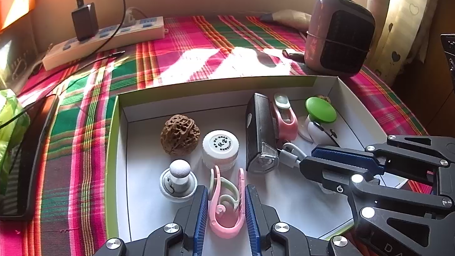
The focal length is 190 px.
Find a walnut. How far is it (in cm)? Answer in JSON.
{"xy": [180, 134], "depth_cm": 13.4}
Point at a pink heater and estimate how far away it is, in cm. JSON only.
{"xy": [339, 32], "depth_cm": 20.6}
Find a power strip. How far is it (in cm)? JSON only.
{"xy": [125, 36], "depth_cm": 26.4}
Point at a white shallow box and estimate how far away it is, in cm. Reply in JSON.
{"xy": [121, 148], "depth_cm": 13.6}
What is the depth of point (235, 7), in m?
0.423
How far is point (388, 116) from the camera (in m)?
0.234
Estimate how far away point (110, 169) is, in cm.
10.5
